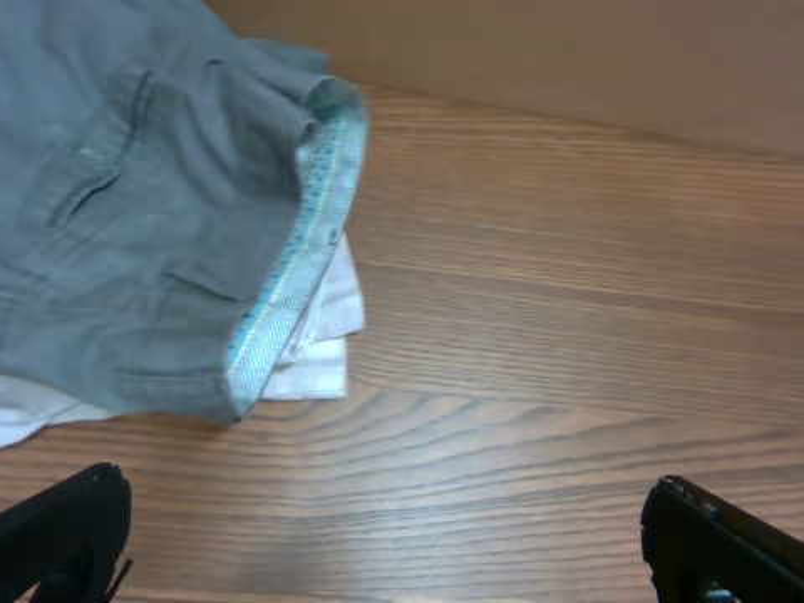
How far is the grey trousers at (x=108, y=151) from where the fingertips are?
29.7 centimeters from the fingertips.
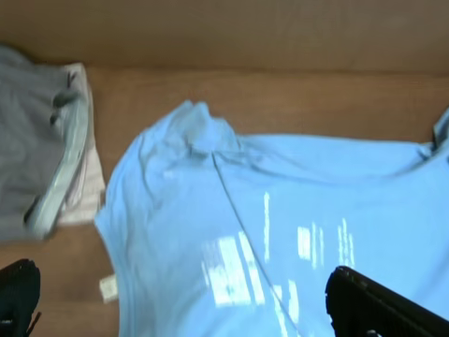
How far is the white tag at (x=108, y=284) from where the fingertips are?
37.3 centimeters from the fingertips.
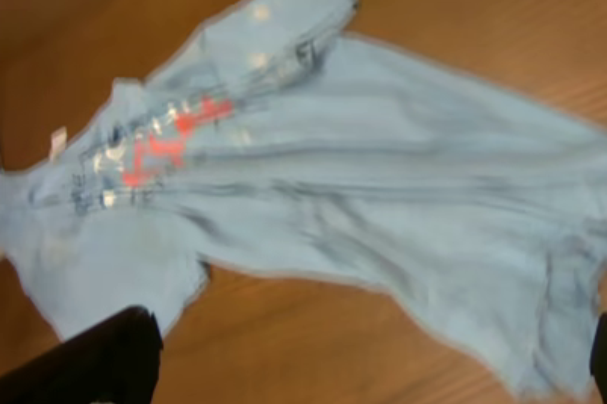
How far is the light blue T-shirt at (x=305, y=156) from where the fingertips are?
39.0 centimeters from the fingertips.
